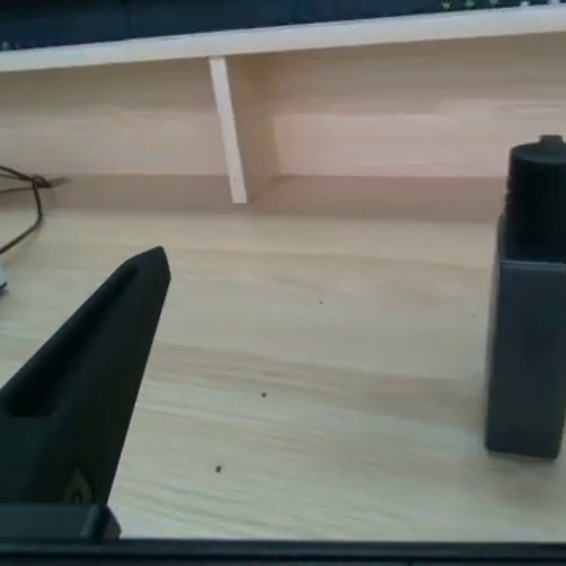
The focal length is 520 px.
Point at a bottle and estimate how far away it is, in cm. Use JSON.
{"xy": [533, 340], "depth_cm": 20.4}
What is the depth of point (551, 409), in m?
0.218
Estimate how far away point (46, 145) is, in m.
0.742
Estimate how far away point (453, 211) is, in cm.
47.7
